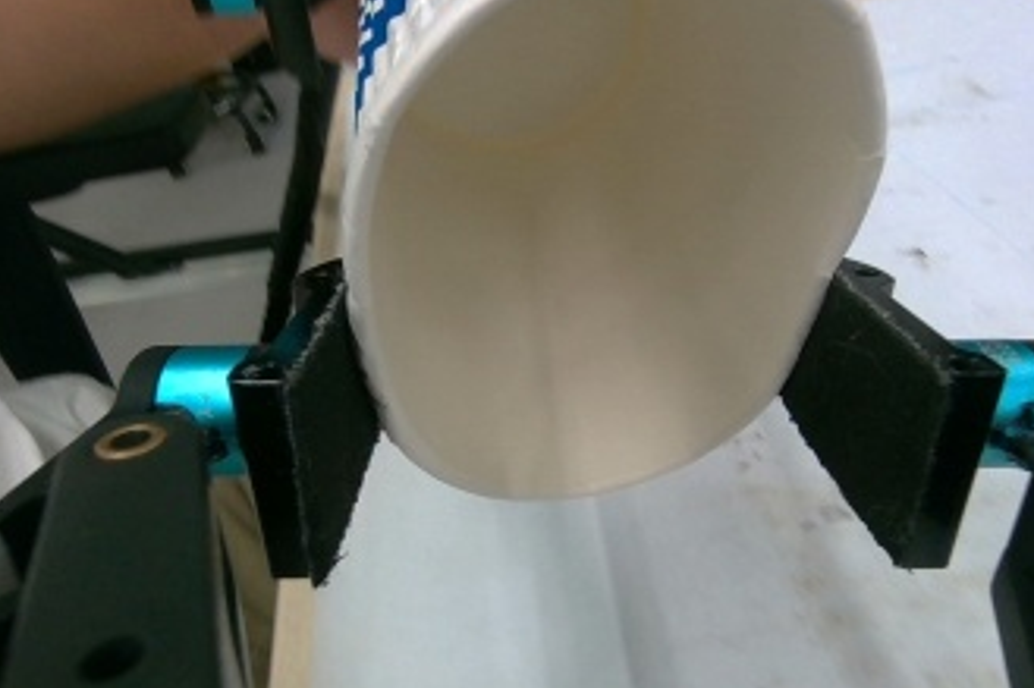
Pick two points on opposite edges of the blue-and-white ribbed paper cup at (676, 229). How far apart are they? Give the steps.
Physical size ≈ 6.4 cm
Edges: (347, 229), (856, 229)
Size in the image = 856 - 347 = 509 px
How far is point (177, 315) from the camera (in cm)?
134.8
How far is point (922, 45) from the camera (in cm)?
45.2
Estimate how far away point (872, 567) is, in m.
0.197
